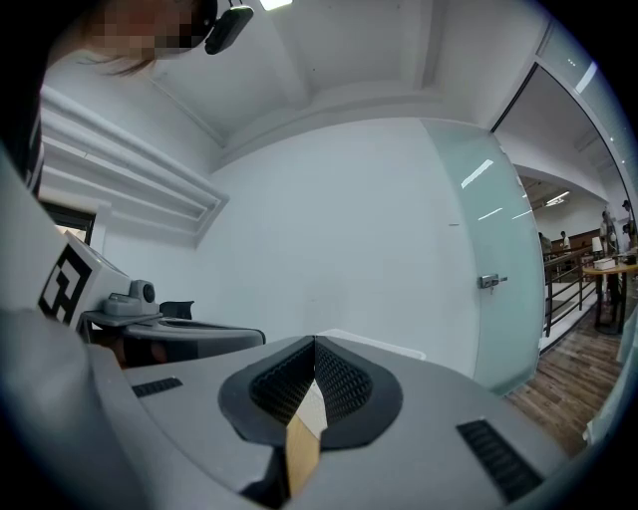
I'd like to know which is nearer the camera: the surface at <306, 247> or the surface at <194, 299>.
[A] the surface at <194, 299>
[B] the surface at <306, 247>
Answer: [B]
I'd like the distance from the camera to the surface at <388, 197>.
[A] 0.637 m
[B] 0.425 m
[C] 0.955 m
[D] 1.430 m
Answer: [C]
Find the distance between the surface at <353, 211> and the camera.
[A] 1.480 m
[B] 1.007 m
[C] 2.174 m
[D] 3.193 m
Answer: [B]
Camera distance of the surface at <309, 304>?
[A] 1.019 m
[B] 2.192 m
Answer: [A]
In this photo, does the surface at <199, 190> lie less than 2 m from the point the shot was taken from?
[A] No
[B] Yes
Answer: [B]
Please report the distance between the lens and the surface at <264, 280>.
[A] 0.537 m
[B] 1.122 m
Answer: [B]
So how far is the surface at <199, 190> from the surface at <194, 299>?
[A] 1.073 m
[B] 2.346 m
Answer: [A]
